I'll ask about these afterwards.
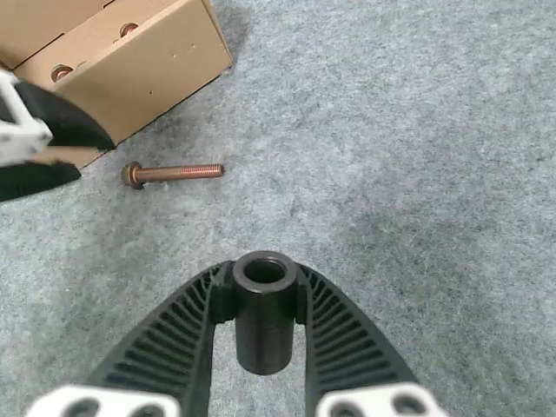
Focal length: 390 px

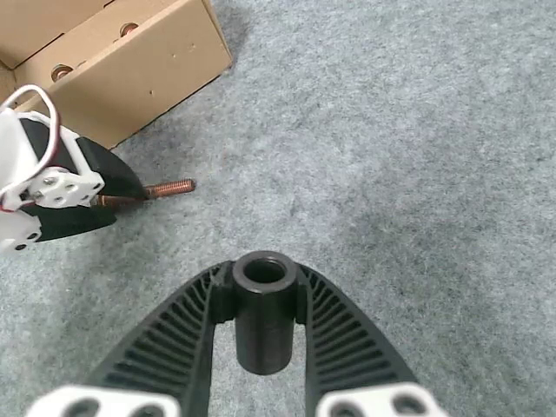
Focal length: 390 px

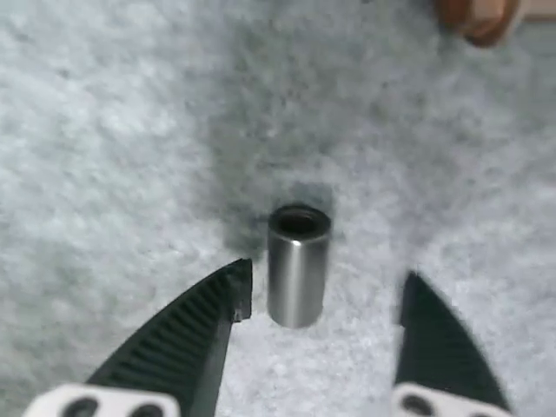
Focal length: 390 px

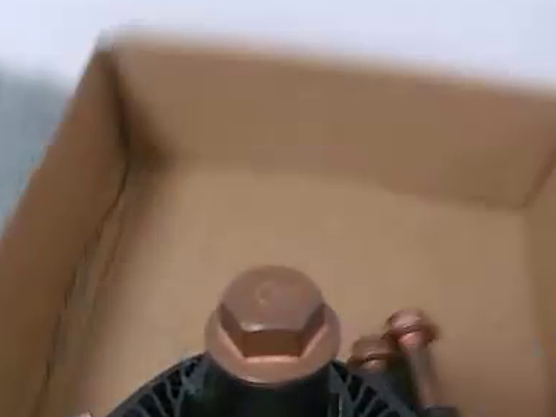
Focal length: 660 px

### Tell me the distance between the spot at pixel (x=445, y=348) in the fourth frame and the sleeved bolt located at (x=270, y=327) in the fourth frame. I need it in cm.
17.2cm

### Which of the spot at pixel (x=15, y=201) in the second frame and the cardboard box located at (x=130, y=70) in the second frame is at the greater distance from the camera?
The cardboard box located at (x=130, y=70) in the second frame

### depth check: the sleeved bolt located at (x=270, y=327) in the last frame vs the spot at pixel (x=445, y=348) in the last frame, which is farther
The spot at pixel (x=445, y=348) in the last frame

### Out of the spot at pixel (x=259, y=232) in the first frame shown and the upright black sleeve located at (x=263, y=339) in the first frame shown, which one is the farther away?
The spot at pixel (x=259, y=232) in the first frame shown

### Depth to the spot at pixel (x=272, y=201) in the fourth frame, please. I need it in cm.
29.8cm

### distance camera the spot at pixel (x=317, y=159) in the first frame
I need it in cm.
26.8cm

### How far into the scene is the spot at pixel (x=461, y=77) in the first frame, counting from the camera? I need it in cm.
26.8cm

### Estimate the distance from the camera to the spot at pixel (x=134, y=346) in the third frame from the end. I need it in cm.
8.8cm

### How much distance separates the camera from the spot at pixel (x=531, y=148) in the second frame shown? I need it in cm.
23.5cm

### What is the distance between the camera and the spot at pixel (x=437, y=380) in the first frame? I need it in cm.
19.7cm

